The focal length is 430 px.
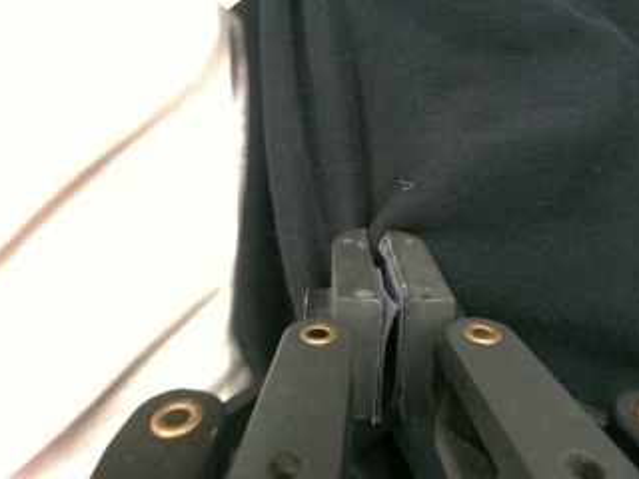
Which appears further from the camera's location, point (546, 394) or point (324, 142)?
point (324, 142)

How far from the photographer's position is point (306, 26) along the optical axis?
169 millimetres

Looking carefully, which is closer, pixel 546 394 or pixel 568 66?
pixel 546 394

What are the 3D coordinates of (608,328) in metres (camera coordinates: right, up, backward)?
(0.083, -0.026, -0.121)

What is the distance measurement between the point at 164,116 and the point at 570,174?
16.3cm

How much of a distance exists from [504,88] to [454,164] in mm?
49

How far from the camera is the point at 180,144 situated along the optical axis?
189 mm

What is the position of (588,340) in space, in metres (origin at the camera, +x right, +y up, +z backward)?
(0.078, -0.029, -0.122)

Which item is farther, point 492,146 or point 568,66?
point 568,66

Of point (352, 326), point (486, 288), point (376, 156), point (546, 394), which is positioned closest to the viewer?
point (546, 394)

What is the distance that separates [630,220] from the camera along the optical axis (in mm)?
139

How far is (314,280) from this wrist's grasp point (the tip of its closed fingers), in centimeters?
2.0

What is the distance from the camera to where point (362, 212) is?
0.14m

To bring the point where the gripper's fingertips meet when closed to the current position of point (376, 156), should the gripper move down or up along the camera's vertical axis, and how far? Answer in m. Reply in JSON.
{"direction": "up", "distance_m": 0.038}

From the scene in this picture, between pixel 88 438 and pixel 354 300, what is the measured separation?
0.444 ft

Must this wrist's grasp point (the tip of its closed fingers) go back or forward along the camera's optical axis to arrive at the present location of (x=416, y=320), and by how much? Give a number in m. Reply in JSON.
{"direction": "back", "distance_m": 0.035}

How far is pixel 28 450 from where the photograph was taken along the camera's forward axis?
0.518ft

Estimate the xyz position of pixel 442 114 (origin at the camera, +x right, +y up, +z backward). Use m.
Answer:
(0.043, 0.044, -0.151)

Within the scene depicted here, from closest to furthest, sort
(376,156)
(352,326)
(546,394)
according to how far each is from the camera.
(546,394) < (352,326) < (376,156)

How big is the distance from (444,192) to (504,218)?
0.85 inches

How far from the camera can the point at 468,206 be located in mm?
130

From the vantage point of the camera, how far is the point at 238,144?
18.4 cm

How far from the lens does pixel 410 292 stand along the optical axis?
7.9 cm

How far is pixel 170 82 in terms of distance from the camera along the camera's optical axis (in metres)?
0.19

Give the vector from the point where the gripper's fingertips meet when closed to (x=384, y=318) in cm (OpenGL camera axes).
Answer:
(-0.1, -0.7, 2.9)

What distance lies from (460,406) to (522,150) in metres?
0.10
